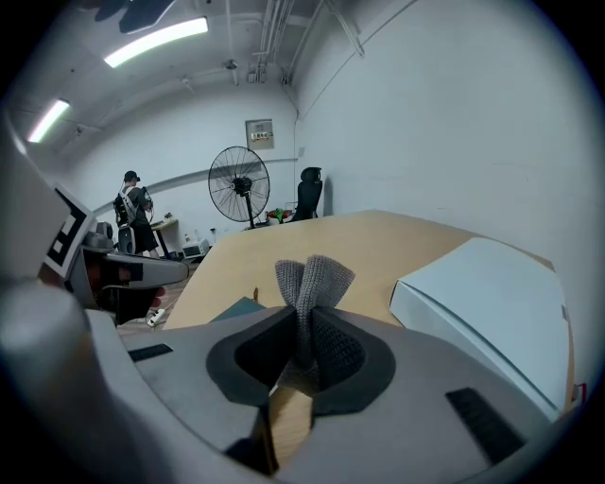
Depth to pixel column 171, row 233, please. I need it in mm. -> ~2181 millimetres
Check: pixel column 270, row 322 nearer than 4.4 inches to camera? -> yes
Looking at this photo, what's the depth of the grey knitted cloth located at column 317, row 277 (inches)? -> ~4.1 inches
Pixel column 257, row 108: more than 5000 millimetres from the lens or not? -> no
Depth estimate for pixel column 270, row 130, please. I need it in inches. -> ~82.7 inches
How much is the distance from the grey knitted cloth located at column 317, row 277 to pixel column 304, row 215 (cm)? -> ~160.8 centimetres
